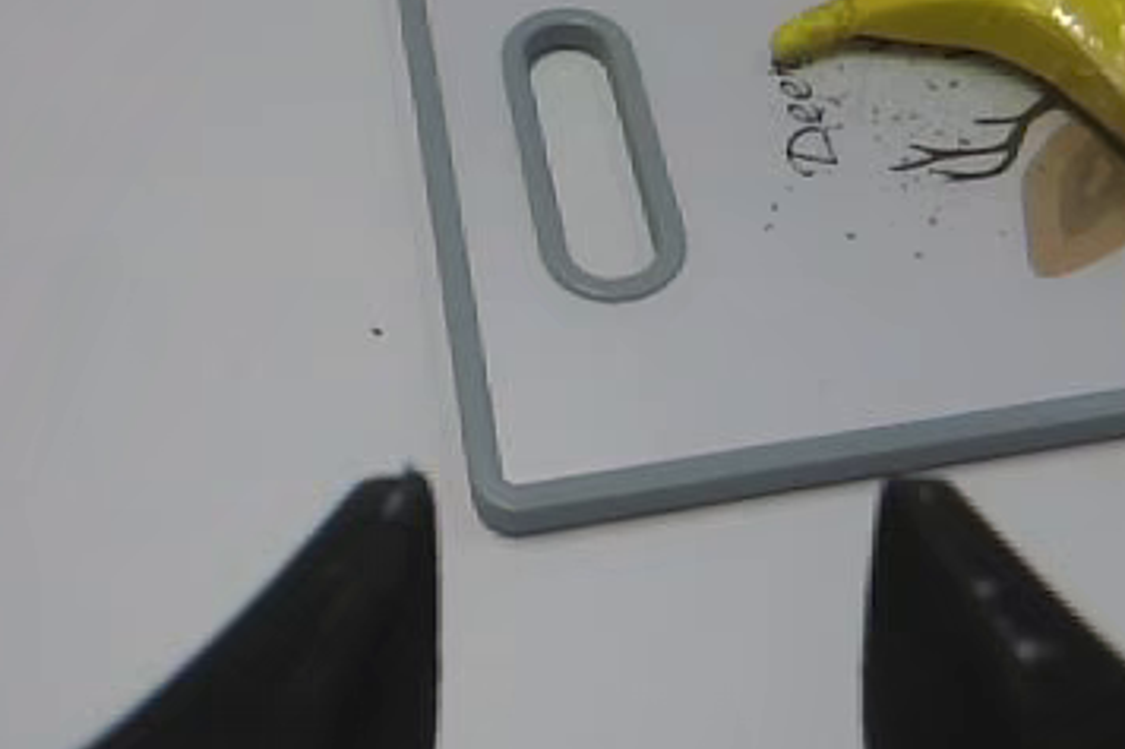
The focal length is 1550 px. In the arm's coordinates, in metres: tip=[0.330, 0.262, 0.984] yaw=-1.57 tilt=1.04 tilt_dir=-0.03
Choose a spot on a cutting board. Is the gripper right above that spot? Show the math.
Cutting board: pixel (557, 481)
Where the gripper would land: below the image
Offset right in the image ≈ -0.009 m
Offset up in the image ≈ 0.126 m
Image right, in the arm's axes = (cos(yaw), sin(yaw)) = (cos(-1.57), sin(-1.57)) = (0.001, -1.000)
Image up, in the arm's axes = (-sin(yaw), cos(yaw)) = (1.000, 0.001)
Move = offset right · image right + offset up · image up = -0.009 · (0.001, -1.000) + 0.126 · (1.000, 0.001) = (0.126, 0.009) m
Target = tip + move = (0.330, 0.262) + (0.126, 0.009) = (0.456, 0.271) m
Distance to move = √(0.126² + 0.009²) = 0.126 m
Lined up (within 0.02 m)? 0.126 ≥ 0.02, so no
